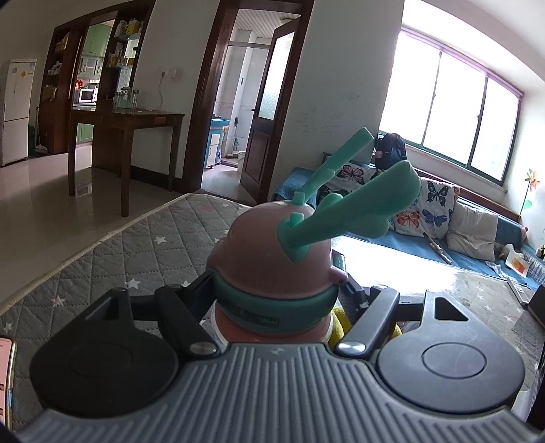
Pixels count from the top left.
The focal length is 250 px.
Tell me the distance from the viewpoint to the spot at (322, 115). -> 1.97 metres
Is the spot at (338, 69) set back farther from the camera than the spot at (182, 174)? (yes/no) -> no
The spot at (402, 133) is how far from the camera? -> 2.54 metres
